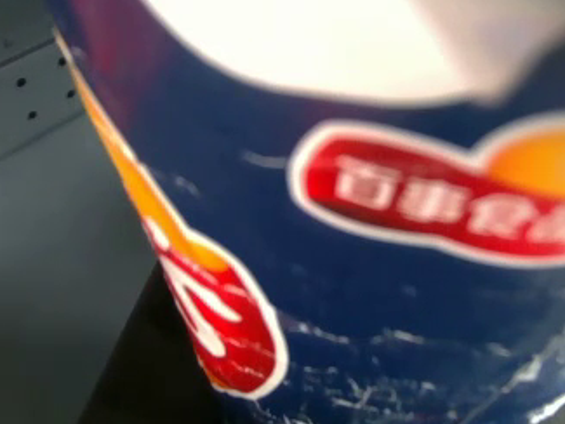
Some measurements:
Pixel (13, 54) is how far from the camera? Roughly is fine.
28 cm.
How far is pixel (26, 157) from me, looking through this camera? Roughly is fine.
32 cm.
If I'm looking through this camera, how far away is pixel (33, 268)? Roughly is fine.
28 cm.
Estimate depth: pixel (14, 414). Roughly is fine.
24 cm.
What depth would a depth sensor at the camera report for pixel (18, 4)? Roughly is fine.
26 cm.
How far is pixel (40, 251) from where the picture was taken? Roughly is fine.
28 cm.
Depth estimate for pixel (82, 278), please. Roughly is fine.
28 cm.
